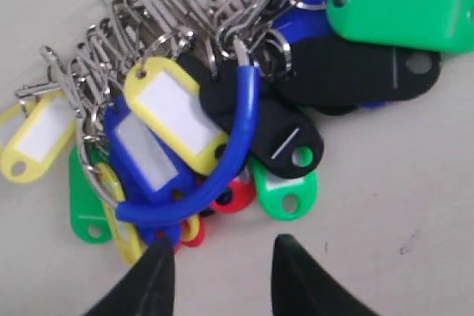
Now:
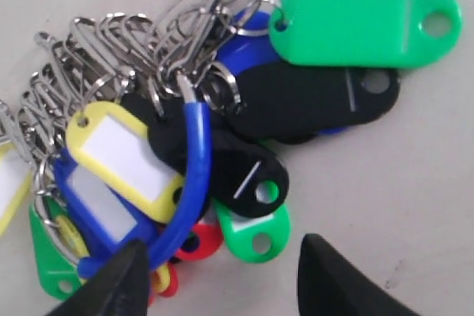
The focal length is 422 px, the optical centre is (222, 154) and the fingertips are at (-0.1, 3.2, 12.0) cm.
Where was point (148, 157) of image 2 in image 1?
[196, 113]
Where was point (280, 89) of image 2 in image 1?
[329, 62]
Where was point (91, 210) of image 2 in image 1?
[134, 159]
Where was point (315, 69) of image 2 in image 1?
[365, 45]
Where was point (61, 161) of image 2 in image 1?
[113, 110]
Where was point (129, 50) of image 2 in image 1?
[188, 12]
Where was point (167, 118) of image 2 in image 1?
[220, 79]
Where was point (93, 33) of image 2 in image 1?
out of view
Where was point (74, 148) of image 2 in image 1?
[130, 97]
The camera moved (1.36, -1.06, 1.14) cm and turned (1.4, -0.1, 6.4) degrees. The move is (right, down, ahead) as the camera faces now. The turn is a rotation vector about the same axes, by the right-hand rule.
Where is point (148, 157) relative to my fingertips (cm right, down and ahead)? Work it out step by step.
Same point in image 1: (196, 113)
Lens distortion: small
Corrected for the turn = (196, 113) rotated by (-1.4, 0.1, -6.4) degrees = (193, 126)
Parallax in x = 193 - 148 = 45 px
Pixels from centre = 193 - 222 = -29 px
Depth = (focal length * move right - pixels from centre * move ahead) / parallax = (422 * 1.36 - (-29) * 1.14) / 45 = (573.92 - (-33.06)) / 45 = 606.98 / 45 = 13.5 cm
Right of the camera = (x - centre x) * depth / focal length = (148 - 222) * 13.5 / 422 = -2.4 cm
Down from the camera = (y - centre y) * depth / focal length = (157 - 154) * 13.5 / 422 = 0.1 cm
From the fingertips = (right, down, depth) - fingertips = (-2.4, 0.1, 13.5) - (-0.1, 3.2, 12.0) = (-2.3, -3.1, 1.5) cm
Between the fingers? no
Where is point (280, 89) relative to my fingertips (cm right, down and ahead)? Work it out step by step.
Same point in image 1: (329, 62)
Lens distortion: small
Corrected for the turn = (329, 62) rotated by (-1.4, 0.1, -6.4) degrees = (319, 61)
Parallax in x = 319 - 280 = 39 px
Pixels from centre = 319 - 222 = 97 px
Depth = (focal length * move right - pixels from centre * move ahead) / parallax = (422 * 1.36 - 97 * 1.14) / 39 = (573.92 - 110.58) / 39 = 463.34 / 39 = 11.9 cm
Right of the camera = (x - centre x) * depth / focal length = (280 - 222) * 11.9 / 422 = 1.6 cm
Down from the camera = (y - centre y) * depth / focal length = (89 - 154) * 11.9 / 422 = -1.8 cm
From the fingertips = (right, down, depth) - fingertips = (1.6, -1.8, 11.9) - (-0.1, 3.2, 12.0) = (1.7, -5.0, -0.1) cm
Between the fingers? no
